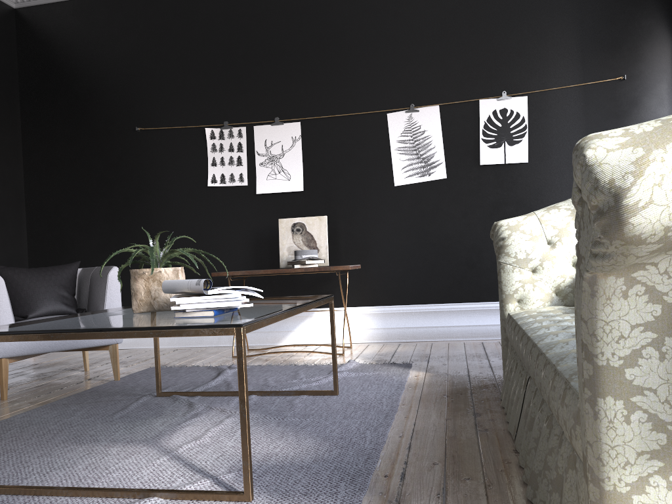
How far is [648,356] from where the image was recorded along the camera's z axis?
1.06m

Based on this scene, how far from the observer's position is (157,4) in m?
5.67

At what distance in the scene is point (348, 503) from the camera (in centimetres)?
177

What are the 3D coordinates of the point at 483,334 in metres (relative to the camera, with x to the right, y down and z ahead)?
(1.28, 0.62, 5.07)

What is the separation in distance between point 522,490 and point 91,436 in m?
1.90

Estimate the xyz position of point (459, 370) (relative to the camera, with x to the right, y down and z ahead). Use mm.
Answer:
(799, 694, 3779)

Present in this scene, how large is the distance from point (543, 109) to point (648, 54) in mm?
922

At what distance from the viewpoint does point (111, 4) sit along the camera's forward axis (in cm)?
577

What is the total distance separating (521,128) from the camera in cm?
501

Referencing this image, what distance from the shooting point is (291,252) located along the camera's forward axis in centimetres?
511

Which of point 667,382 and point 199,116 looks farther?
point 199,116

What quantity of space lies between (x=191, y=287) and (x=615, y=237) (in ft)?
5.34

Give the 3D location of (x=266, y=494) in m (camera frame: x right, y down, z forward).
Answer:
(-0.22, 0.74, 1.88)

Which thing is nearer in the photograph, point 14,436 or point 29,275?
point 14,436

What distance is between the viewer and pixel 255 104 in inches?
216

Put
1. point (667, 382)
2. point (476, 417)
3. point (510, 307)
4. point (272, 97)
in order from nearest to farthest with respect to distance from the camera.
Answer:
1. point (667, 382)
2. point (476, 417)
3. point (510, 307)
4. point (272, 97)

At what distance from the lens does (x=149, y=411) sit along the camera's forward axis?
10.1 ft

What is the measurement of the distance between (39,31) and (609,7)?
542 cm

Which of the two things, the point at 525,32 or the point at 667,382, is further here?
the point at 525,32

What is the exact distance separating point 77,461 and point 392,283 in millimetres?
3374

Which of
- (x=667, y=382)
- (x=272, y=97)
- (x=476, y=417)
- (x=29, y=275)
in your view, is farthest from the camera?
(x=272, y=97)

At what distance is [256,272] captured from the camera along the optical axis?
4659 millimetres

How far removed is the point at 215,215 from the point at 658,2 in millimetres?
4247
